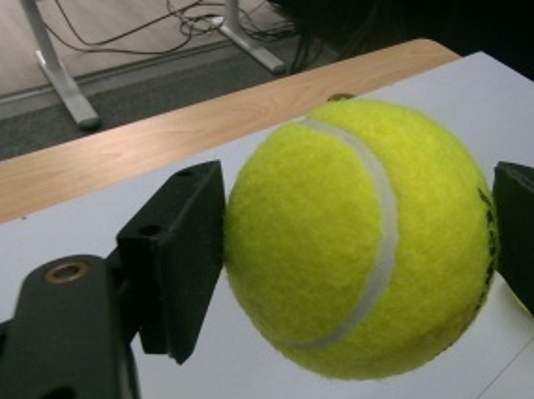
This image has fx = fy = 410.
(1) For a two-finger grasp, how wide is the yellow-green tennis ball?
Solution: approx. 0.06 m
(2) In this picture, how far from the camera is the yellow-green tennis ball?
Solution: approx. 0.08 m
